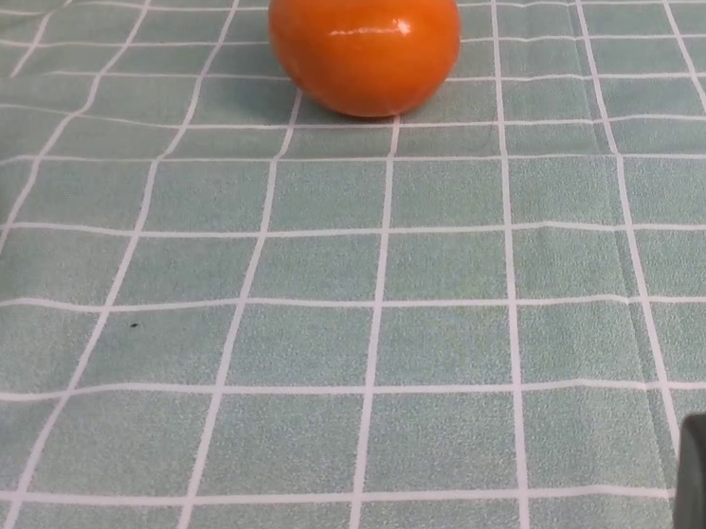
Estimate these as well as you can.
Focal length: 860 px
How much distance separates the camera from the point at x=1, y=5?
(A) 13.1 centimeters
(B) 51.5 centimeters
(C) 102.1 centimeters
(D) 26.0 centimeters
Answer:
B
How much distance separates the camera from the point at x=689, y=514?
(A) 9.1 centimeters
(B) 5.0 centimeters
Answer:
A
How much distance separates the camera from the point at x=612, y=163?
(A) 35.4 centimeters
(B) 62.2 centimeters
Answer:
A
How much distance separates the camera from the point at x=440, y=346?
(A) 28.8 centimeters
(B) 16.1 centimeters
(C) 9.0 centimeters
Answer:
A
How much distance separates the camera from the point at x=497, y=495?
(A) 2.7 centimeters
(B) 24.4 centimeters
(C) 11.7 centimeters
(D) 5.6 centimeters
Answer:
B
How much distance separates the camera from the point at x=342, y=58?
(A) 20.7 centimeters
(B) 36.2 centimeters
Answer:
B
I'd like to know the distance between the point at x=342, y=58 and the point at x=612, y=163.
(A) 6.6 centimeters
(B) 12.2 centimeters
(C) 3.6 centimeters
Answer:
B
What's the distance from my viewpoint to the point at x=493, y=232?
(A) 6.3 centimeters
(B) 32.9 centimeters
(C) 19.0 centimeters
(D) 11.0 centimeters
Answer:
B
